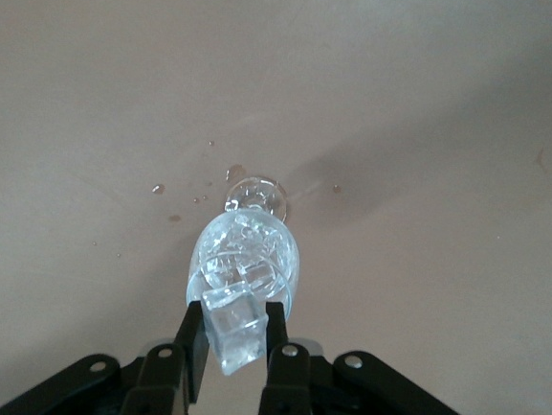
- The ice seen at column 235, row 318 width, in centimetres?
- 2.4 centimetres
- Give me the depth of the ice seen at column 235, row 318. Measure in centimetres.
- 14.7 centimetres
